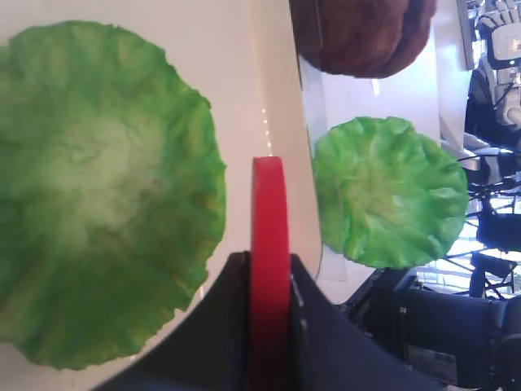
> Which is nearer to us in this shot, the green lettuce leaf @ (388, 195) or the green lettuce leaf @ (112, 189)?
the green lettuce leaf @ (112, 189)
